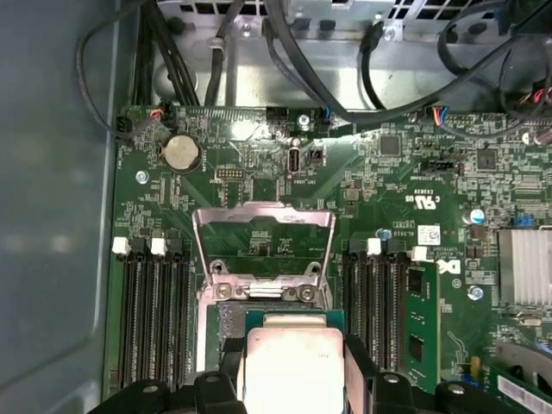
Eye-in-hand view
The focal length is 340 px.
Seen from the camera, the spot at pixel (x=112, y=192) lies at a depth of 20.0 cm.
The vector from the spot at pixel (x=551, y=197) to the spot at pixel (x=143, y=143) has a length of 24.4 cm.
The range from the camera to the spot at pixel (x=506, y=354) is 16.4 cm.
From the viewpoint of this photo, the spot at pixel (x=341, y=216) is 20.0 cm away.
